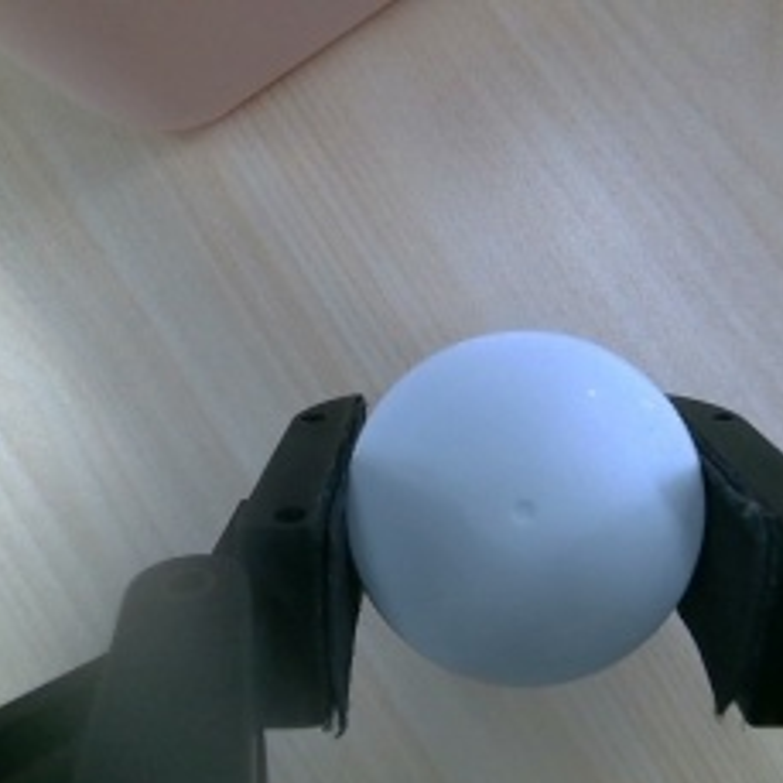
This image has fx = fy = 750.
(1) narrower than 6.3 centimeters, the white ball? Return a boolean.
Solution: true
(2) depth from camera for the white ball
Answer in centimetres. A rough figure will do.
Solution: 8 centimeters
